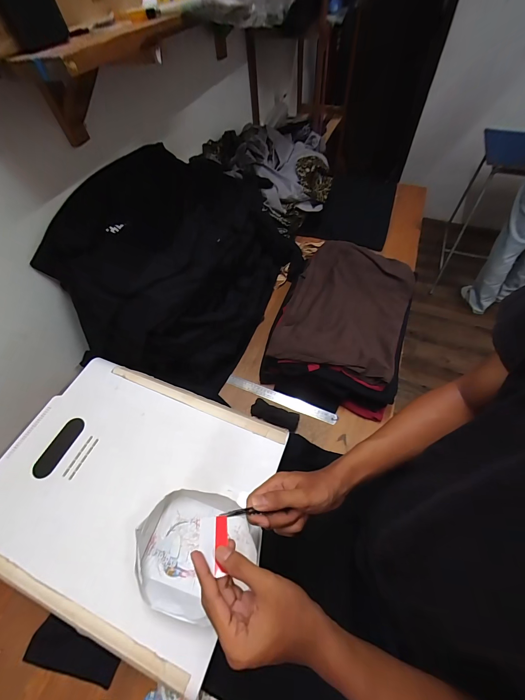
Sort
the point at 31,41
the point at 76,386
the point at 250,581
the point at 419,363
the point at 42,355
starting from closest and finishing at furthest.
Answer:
the point at 250,581 → the point at 31,41 → the point at 76,386 → the point at 42,355 → the point at 419,363

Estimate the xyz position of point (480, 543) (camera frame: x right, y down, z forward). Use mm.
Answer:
(248, 220, 322)

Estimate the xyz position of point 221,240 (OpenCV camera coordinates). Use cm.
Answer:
(-11.1, -29.2, 75.8)

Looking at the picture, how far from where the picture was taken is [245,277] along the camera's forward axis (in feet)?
2.889

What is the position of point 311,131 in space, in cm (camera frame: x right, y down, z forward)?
(24.4, -107.6, 139.7)

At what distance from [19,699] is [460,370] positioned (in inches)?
81.72

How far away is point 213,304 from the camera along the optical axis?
74.0 cm

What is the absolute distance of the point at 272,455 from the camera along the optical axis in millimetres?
553

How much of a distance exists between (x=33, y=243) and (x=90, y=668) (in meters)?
0.879

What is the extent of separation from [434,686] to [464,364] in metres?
1.794

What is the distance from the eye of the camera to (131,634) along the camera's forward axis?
0.423 metres

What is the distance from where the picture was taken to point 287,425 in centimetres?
74.2

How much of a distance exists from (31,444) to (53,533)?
187 millimetres

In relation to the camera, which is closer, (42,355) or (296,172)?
(42,355)

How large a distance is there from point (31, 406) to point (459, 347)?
2.115 metres

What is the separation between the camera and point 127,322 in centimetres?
65.8

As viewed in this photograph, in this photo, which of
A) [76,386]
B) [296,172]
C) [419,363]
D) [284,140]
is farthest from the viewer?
[419,363]

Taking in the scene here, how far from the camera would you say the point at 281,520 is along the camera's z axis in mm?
360

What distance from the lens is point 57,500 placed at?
1.716 feet

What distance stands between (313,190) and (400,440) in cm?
107.0

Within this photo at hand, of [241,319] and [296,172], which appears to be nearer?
[241,319]

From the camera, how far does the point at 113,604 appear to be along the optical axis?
441 mm

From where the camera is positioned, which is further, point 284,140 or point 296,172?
point 284,140
